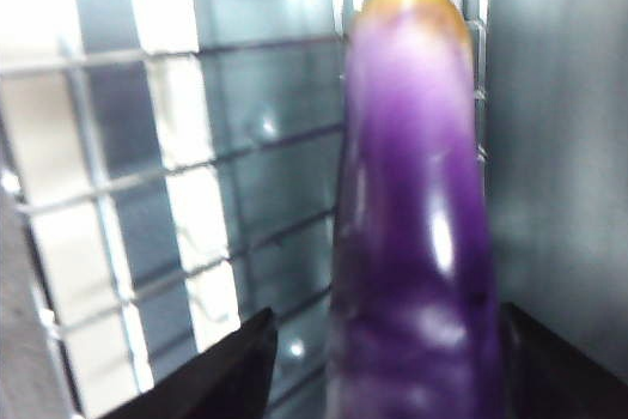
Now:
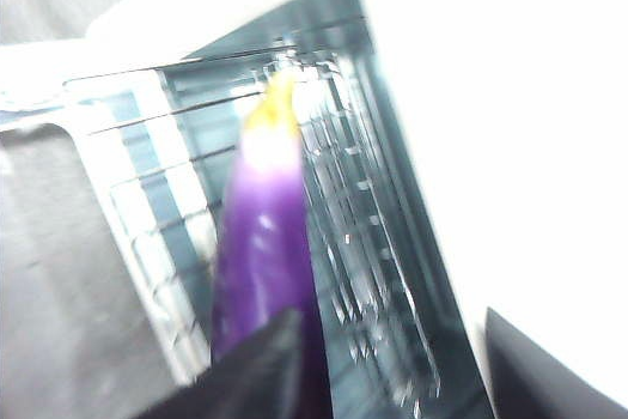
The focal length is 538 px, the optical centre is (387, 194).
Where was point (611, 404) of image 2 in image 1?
on the gripper
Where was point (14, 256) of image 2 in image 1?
out of view
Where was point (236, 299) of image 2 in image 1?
moved
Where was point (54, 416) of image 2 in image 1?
out of view
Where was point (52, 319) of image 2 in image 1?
out of view
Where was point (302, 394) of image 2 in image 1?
on the gripper
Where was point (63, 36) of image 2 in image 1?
out of view
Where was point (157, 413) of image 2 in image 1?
on the gripper
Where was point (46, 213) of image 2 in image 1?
out of view
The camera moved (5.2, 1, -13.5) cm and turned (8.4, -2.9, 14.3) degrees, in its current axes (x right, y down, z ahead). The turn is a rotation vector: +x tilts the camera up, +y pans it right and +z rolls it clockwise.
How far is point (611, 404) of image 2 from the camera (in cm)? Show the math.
In image 1: it moves with the camera, so can't triangulate
Depth ≈ 8.0 cm
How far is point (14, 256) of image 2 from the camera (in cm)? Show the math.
In image 1: out of view, so can't triangulate
Depth ≈ 25.3 cm
